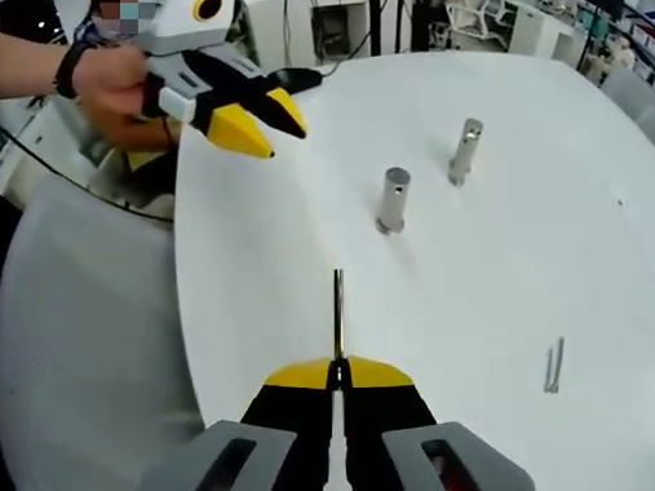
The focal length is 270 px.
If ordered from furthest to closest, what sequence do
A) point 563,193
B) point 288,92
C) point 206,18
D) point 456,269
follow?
1. point 288,92
2. point 563,193
3. point 456,269
4. point 206,18

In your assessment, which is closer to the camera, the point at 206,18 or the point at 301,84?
the point at 206,18

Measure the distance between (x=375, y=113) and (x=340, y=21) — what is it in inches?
90.52

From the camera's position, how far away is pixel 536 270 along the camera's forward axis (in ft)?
0.674

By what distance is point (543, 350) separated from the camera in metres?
0.169

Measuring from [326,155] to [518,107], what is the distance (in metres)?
0.357

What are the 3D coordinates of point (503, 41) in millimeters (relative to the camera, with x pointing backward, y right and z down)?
(-2166, 2193, -2545)

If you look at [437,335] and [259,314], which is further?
[259,314]

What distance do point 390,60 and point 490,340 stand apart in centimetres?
50.8

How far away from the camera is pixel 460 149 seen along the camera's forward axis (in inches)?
9.07

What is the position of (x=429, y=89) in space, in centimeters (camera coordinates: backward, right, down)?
(-36.9, 16.4, -25.1)

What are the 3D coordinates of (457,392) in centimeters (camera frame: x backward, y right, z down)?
(-16.8, 9.7, 11.1)

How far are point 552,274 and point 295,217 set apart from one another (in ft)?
0.866

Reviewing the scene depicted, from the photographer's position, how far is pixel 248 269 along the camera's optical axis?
0.237 m

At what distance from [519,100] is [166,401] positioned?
65.7 cm

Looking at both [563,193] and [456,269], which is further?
[563,193]

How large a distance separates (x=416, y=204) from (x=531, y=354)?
179mm

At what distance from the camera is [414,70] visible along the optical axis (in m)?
0.409

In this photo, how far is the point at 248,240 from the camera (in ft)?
0.829

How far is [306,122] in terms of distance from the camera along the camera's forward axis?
0.340m

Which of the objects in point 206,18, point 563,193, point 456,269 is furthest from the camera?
point 563,193

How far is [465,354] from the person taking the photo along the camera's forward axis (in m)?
0.181

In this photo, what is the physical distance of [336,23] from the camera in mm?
1829
